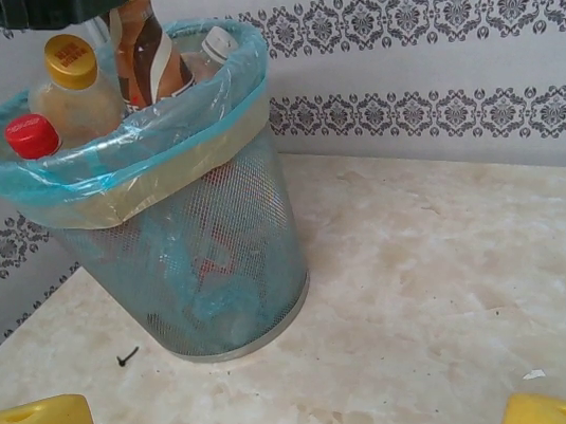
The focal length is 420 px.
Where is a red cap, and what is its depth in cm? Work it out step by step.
Location: (32, 135)
Edges: (8, 144), (54, 129)
Size in the image = √((54 - 8)² + (144 - 129)²) = 48 px
Physical size ≈ 3.1 cm
Depth = focal length · physical size / size in the image = 420 · 3.1 / 48 = 27.1 cm
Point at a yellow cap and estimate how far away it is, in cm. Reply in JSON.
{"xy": [70, 61], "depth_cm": 26.5}
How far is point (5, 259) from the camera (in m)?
0.644
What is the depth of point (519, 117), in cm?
54.7
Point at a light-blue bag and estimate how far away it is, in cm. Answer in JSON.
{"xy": [114, 159], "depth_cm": 26.6}
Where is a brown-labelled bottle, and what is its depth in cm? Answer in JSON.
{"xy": [151, 58], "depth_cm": 29.0}
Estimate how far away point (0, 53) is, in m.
0.596
